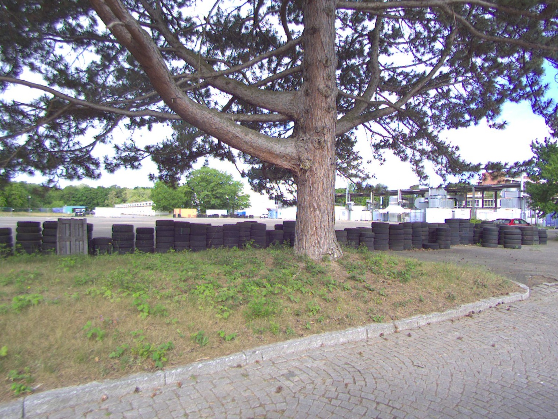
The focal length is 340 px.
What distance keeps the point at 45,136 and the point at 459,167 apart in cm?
1212

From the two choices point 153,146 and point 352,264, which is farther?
point 153,146

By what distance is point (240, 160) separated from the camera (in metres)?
11.6

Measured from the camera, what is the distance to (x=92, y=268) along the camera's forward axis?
268 inches

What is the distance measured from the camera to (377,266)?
7054mm

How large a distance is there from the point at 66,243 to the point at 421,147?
12.7m

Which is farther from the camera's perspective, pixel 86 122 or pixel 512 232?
pixel 512 232

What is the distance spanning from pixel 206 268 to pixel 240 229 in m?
6.42

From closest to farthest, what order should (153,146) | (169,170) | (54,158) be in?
(54,158) < (153,146) < (169,170)

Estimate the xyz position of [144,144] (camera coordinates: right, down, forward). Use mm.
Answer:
(-4100, -1901, 10270)

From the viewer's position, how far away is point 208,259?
8460 mm

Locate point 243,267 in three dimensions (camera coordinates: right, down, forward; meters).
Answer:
(-0.74, 1.17, 7.15)

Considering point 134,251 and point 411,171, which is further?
point 411,171

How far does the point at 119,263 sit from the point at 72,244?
3273 millimetres

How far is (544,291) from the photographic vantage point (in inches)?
286

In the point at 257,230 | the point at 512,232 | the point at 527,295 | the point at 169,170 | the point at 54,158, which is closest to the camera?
the point at 527,295

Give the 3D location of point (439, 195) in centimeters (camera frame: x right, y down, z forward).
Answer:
(3101, -259, 6848)

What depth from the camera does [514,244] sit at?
16.6 metres

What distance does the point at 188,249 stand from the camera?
1019 centimetres

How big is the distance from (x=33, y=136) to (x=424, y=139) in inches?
466

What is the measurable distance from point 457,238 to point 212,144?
13795 mm

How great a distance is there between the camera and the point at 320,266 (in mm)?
6747

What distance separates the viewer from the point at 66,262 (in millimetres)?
6510
